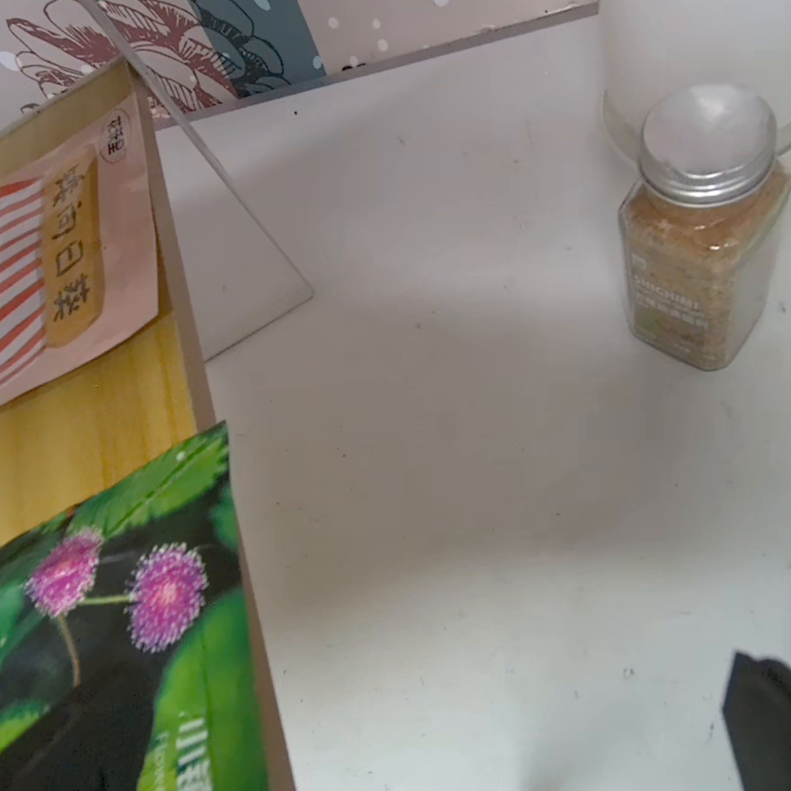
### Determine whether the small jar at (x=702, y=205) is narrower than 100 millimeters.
yes

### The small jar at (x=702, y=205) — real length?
113 millimeters

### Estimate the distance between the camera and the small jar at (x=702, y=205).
206 millimeters

